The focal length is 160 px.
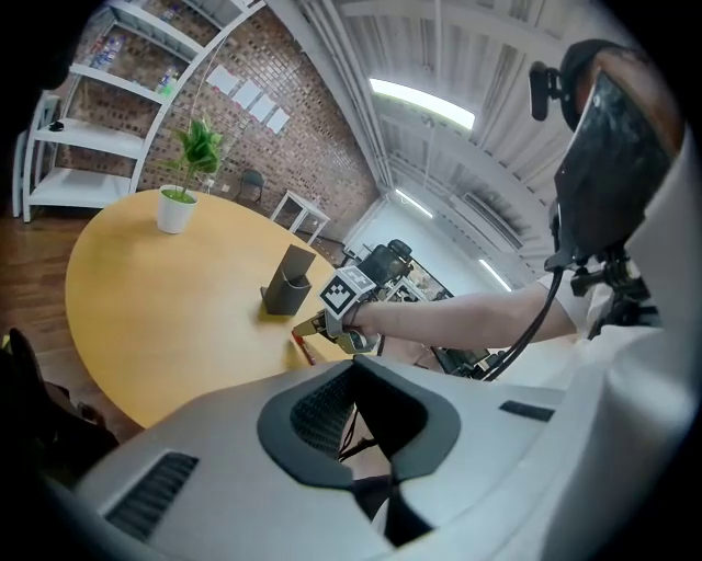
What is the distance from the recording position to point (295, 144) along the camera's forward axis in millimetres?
1981

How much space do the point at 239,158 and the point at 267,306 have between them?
89.82 inches

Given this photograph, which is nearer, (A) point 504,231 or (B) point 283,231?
(B) point 283,231

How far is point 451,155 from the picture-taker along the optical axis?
1746 mm

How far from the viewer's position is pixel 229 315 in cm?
28.3

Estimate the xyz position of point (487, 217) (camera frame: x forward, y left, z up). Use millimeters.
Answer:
(2286, -2321, 1037)

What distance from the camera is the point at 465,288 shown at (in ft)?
12.995

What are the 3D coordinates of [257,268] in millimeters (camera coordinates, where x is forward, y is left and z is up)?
(462, 288, 26)

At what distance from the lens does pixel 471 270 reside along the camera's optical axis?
3899mm

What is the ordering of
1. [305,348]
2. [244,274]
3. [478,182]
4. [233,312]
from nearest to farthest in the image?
[233,312] < [305,348] < [244,274] < [478,182]

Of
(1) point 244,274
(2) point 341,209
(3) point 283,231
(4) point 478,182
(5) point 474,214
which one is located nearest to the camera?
(1) point 244,274

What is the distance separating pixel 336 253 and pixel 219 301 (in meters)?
4.002

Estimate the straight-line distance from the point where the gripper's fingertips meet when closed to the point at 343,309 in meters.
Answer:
0.174

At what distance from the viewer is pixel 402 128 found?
2240 mm

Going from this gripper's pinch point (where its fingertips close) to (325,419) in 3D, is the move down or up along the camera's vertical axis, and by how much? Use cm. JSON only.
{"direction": "down", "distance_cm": 2.3}

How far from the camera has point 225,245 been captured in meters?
0.427

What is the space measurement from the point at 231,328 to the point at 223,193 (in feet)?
7.788

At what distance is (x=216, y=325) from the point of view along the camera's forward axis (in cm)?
24.6

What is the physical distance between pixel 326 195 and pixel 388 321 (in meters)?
3.744

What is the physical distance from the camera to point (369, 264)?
6.641ft

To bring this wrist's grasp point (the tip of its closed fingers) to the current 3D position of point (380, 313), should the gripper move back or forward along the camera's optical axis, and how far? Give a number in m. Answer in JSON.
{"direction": "forward", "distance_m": 0.186}

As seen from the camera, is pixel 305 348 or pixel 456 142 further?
pixel 456 142

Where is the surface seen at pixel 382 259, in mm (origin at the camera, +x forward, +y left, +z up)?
(2030, -373, 232)

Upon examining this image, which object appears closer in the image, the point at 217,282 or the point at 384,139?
the point at 217,282

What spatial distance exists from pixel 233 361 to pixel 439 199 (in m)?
3.950

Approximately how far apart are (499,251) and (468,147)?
8.026ft

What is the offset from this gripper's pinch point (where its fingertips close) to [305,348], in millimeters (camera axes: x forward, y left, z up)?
(245, 115, -111)
